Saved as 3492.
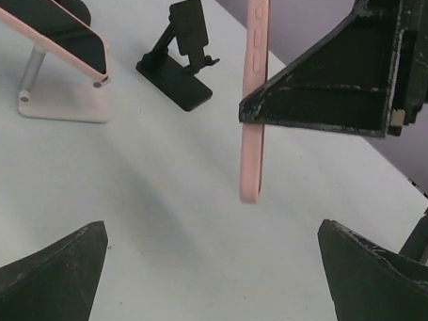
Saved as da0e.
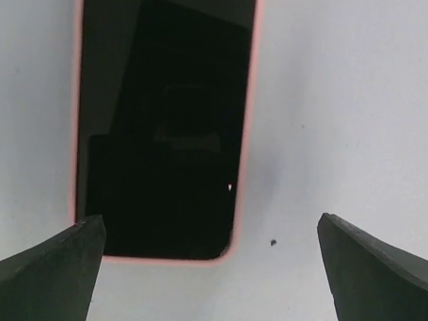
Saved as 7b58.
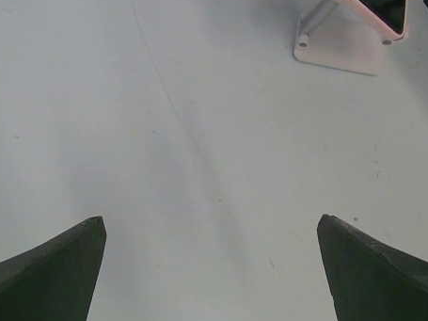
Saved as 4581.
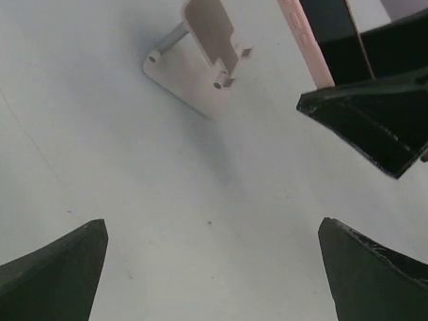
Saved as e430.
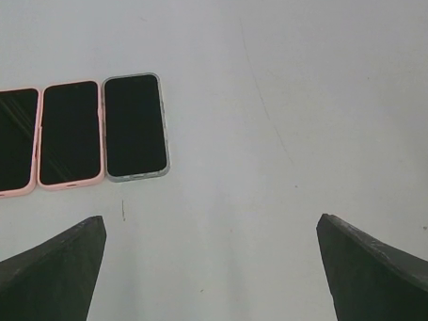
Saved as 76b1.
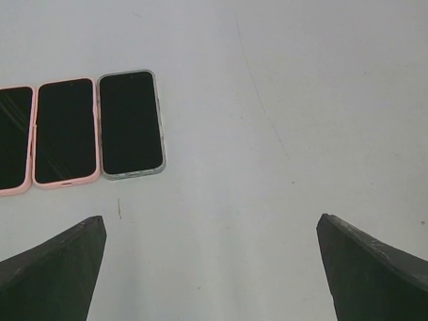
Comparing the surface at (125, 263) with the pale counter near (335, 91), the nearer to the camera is the surface at (125, 263).
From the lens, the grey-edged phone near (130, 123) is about 455 millimeters away.
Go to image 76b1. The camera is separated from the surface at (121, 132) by 448 millimeters.
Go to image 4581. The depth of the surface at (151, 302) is 361 millimeters.
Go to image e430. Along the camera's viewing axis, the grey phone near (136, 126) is 458 millimeters out.
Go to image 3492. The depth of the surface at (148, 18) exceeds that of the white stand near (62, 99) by 197 millimeters.
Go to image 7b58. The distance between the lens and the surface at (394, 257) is 97 millimeters.
